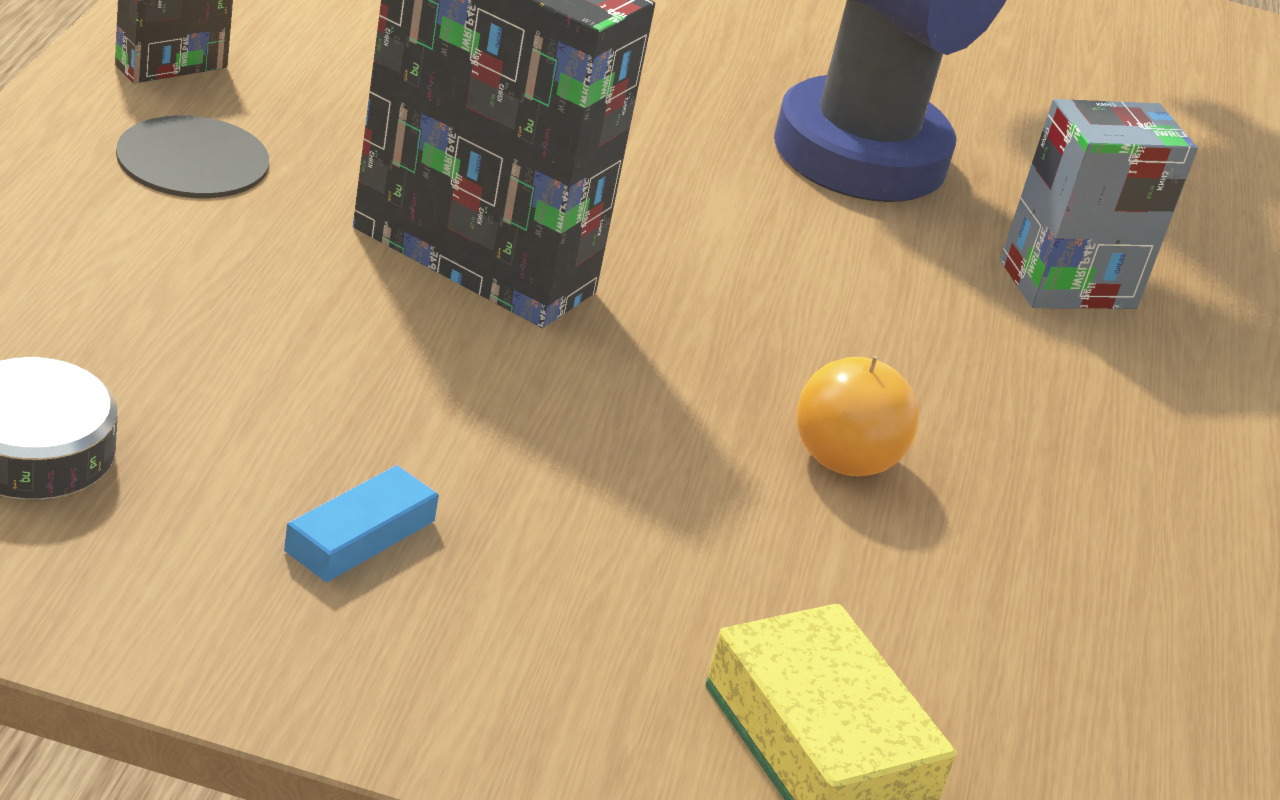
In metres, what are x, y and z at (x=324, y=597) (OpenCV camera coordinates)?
(-0.159, 0.099, 1.104)

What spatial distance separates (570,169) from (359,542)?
276mm

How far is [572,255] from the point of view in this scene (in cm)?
132.1

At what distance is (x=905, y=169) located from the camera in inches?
59.97

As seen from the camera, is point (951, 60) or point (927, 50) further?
point (951, 60)

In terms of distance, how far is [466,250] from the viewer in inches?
52.77

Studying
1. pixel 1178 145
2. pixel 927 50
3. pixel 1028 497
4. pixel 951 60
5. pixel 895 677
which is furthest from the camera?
pixel 951 60

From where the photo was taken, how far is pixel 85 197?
1358mm

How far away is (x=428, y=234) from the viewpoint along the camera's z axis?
1.35 metres

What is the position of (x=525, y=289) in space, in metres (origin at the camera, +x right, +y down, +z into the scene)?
(-0.069, -0.067, 1.327)

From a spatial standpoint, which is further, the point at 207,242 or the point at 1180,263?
the point at 1180,263

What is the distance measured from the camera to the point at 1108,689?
1158mm

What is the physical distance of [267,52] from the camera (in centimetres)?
155.1

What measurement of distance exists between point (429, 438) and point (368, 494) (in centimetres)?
9.0

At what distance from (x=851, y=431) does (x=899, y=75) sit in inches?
14.65

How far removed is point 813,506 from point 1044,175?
0.34 metres

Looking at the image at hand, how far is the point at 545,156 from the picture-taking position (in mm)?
1275
